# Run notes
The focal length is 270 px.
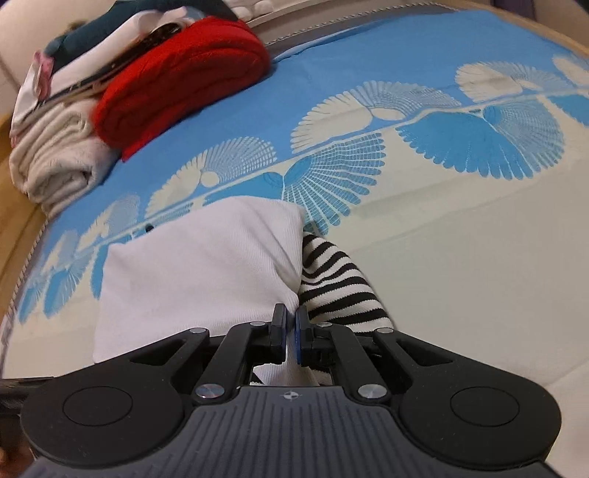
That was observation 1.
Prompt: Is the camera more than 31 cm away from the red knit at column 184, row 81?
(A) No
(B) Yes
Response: B

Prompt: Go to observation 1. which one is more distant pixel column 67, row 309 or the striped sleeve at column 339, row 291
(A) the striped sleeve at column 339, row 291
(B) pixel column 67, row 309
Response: B

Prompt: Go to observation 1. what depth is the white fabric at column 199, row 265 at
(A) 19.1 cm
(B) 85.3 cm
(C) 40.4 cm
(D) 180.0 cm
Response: A

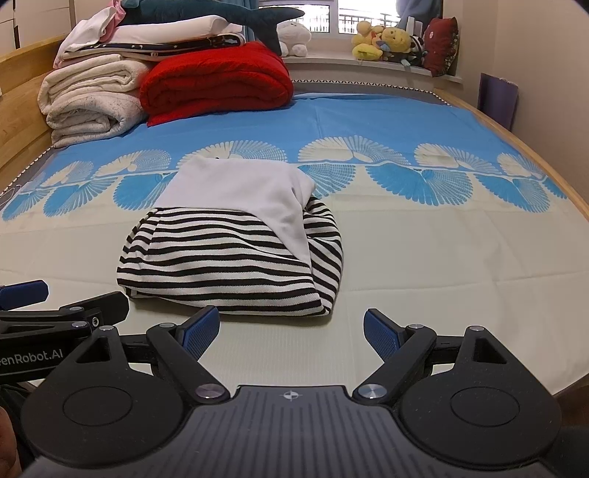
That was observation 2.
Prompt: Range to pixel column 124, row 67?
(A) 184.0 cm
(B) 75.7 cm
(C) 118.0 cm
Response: B

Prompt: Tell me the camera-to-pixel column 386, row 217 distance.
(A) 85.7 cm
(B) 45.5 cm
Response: B

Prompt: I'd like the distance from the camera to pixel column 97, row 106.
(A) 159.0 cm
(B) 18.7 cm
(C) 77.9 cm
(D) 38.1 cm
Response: C

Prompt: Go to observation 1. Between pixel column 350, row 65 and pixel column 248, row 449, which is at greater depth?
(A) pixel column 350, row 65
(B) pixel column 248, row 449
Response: A

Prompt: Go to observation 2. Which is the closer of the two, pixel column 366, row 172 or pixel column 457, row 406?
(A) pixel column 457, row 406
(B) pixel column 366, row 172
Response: A

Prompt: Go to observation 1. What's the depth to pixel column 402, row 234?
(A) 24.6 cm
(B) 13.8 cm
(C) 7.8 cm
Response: A

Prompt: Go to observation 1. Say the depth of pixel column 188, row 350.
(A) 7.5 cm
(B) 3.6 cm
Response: A

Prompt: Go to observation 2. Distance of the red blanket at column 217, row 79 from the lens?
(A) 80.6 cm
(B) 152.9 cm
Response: A

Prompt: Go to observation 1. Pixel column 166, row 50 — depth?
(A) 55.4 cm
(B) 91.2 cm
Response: A

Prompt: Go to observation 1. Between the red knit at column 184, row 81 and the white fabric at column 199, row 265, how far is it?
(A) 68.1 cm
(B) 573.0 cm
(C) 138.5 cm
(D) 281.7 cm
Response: A

